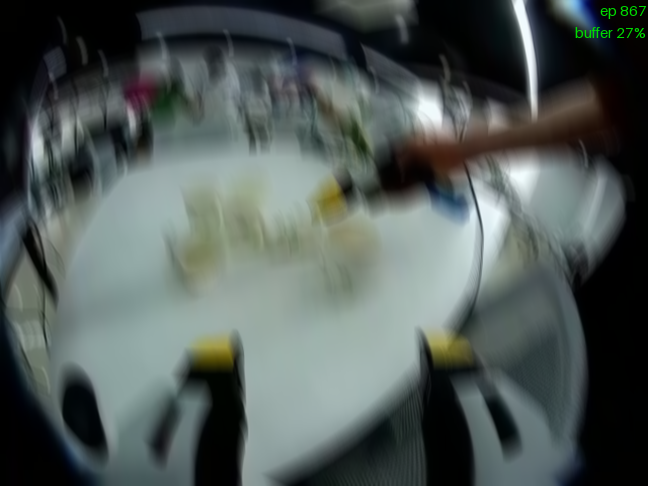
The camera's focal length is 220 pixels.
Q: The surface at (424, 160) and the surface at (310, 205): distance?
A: 31.0cm
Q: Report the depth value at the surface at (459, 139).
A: 21.4cm
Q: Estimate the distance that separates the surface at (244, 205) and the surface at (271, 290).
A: 12.3cm
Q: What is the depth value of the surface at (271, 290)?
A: 27.4cm
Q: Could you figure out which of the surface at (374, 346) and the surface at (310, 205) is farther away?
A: the surface at (310, 205)
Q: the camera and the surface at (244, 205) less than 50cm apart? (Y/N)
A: Y
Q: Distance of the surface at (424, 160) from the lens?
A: 25.7cm
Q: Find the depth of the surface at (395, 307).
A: 28.8cm
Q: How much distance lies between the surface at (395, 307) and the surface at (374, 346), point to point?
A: 7.8cm
